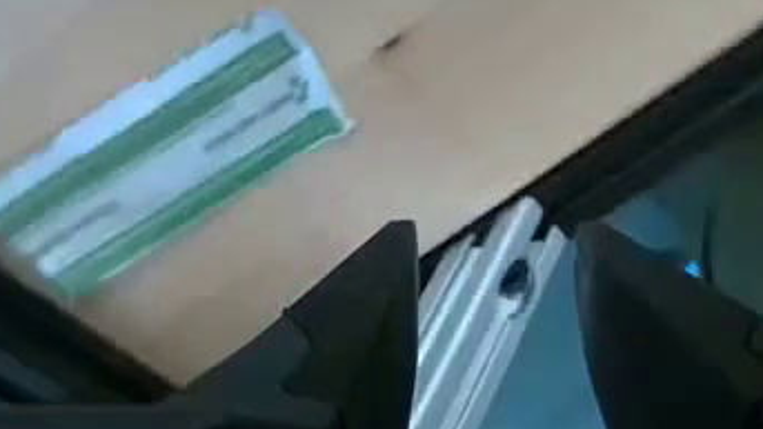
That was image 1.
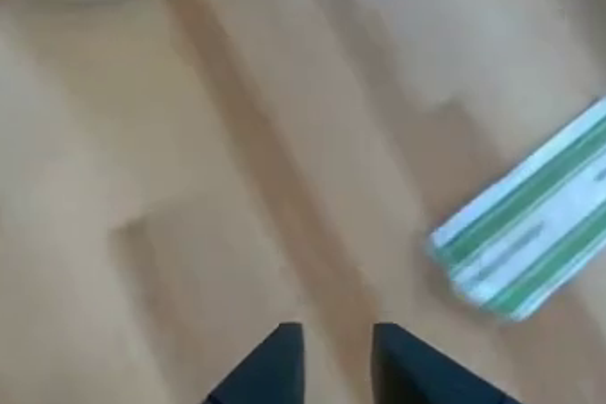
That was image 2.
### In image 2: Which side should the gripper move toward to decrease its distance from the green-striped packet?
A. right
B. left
A

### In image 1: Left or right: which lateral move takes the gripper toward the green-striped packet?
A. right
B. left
B

